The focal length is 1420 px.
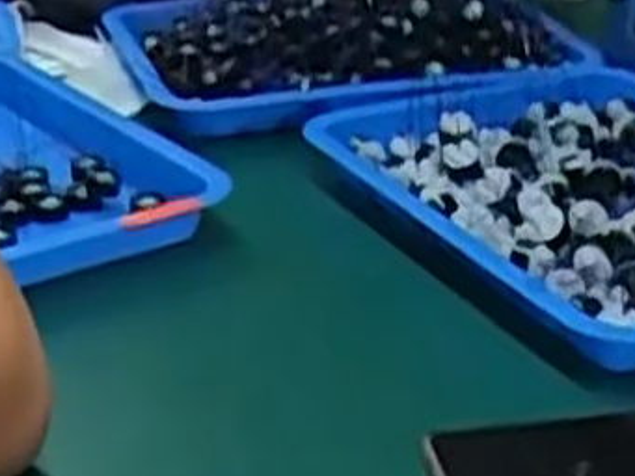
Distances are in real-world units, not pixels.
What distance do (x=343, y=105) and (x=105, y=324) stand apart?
27.1 cm

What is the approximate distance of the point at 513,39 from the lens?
1015mm

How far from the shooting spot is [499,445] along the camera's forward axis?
0.61 m

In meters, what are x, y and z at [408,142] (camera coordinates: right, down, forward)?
(0.056, -0.059, 0.878)

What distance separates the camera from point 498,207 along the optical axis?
0.77 meters

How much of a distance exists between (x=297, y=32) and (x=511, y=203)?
0.954 feet

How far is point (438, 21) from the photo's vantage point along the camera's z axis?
3.292 ft

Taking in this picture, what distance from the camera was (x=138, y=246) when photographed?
2.523ft

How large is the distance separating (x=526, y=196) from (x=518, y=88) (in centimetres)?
19.1

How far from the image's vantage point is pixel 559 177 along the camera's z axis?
799 millimetres

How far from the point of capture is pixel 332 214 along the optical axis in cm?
82.0

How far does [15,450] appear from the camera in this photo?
0.56 m

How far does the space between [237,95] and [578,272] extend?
0.31 m

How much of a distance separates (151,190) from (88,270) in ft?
0.25

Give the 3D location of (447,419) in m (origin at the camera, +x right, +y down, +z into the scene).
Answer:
(0.056, 0.078, 0.614)

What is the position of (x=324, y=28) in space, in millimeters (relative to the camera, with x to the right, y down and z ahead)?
(5, -149, 1006)

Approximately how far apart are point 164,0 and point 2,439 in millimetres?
614

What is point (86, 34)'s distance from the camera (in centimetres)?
106.9
